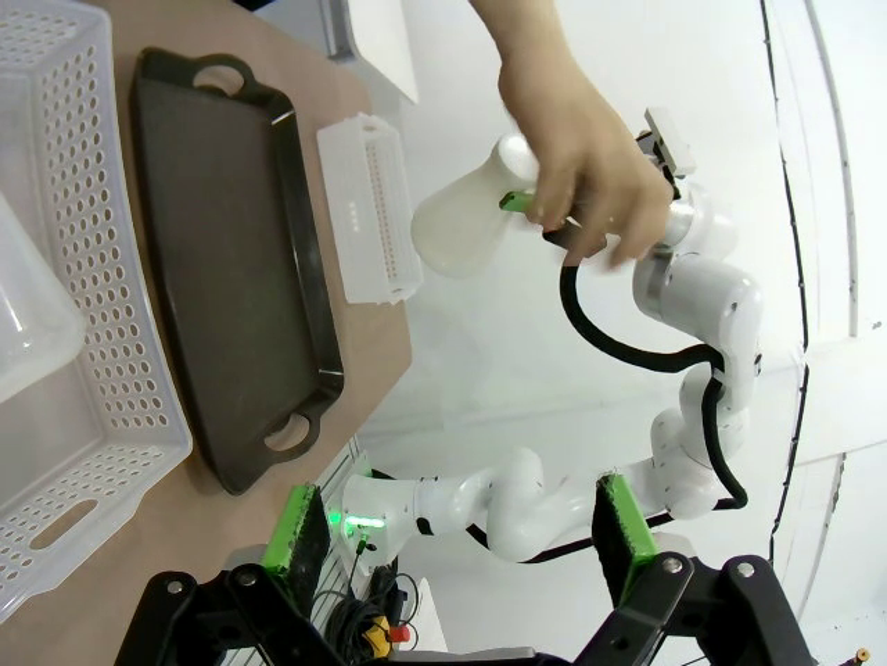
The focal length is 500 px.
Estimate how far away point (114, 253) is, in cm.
25.2
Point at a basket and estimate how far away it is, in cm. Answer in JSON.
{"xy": [362, 156], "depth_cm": 67.9}
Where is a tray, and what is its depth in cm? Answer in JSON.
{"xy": [229, 221], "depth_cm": 46.7}
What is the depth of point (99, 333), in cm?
26.8
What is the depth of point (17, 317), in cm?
17.0
